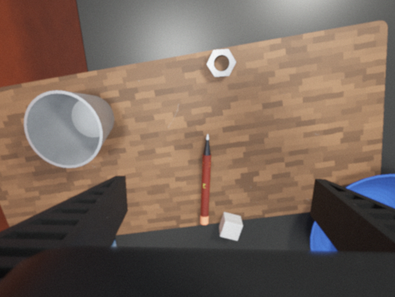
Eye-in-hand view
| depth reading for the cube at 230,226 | 15.5 inches |
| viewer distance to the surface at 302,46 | 13.5 inches |
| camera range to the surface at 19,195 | 16.4 inches |
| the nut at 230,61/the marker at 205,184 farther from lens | The marker |
